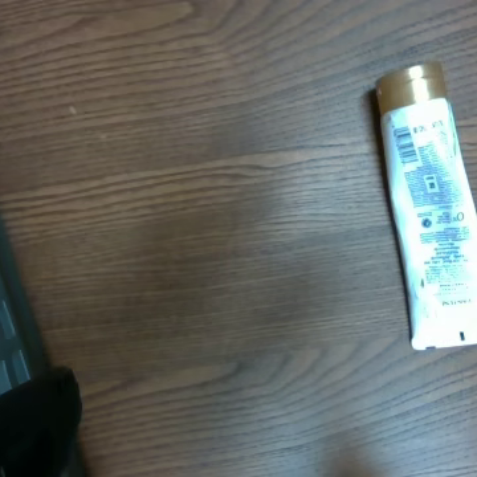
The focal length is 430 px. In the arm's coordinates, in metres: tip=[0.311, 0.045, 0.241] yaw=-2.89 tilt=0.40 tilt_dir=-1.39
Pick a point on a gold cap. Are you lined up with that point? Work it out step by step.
Gold cap: pixel (412, 85)
Going straight down, the gripper lands at: (288, 264)
Error right in the picture ~ 0.084 m
Error up in the picture ~ 0.128 m
Picture right, in the arm's axes = (cos(yaw), sin(yaw)) = (cos(-2.89), sin(-2.89)) = (-0.969, -0.249)
Picture up, in the arm's axes = (-sin(yaw), cos(yaw)) = (0.249, -0.969)
Move = error right * picture right + error up * picture up = 0.084 * (-0.969, -0.249) + 0.128 * (0.249, -0.969) = (-0.050, -0.145) m
Target = tip + move = (0.311, 0.045) + (-0.050, -0.145) = (0.261, -0.100) m
Distance to move = sqrt((-0.050)**2 + (-0.145)**2) = 0.153 m
Lined up (within 0.02 m)? 0.153 >= 0.02, so no
